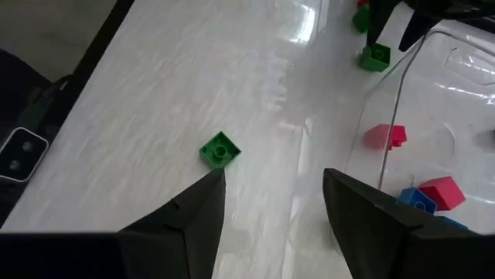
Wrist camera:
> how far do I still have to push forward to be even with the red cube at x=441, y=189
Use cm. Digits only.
15.4
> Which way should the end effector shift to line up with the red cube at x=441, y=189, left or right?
right
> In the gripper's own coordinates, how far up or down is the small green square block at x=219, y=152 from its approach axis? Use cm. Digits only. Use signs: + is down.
5.2
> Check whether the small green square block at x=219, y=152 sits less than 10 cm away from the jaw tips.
No
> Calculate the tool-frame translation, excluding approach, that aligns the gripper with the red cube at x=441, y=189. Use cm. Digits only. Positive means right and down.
21.3, 9.8
